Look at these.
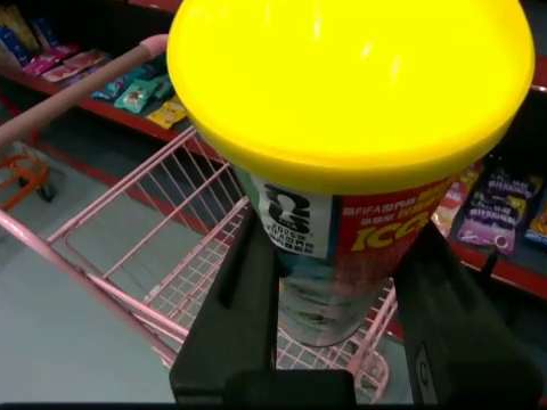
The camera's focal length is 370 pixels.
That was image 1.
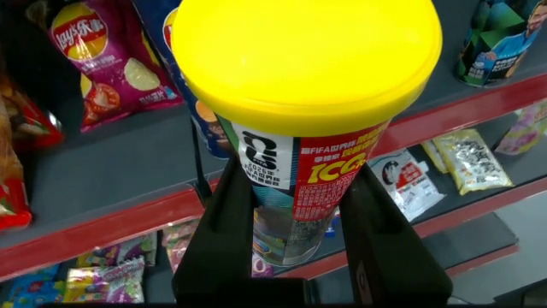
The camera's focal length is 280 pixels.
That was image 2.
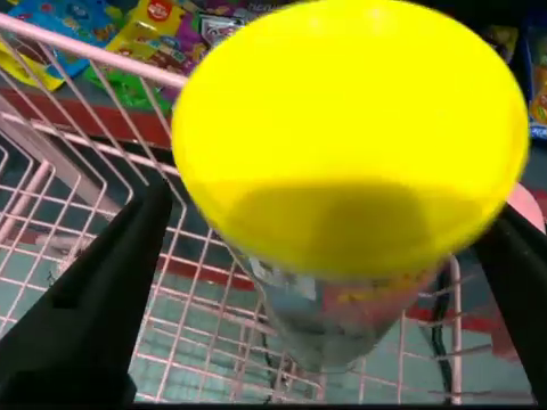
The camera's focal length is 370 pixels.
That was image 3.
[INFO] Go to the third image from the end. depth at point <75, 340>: 1.3 m
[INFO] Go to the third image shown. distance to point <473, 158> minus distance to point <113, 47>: -0.4 m
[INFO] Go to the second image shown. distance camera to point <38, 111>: 0.4 m
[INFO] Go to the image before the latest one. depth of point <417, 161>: 0.8 m
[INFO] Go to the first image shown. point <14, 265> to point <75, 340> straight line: 0.5 m
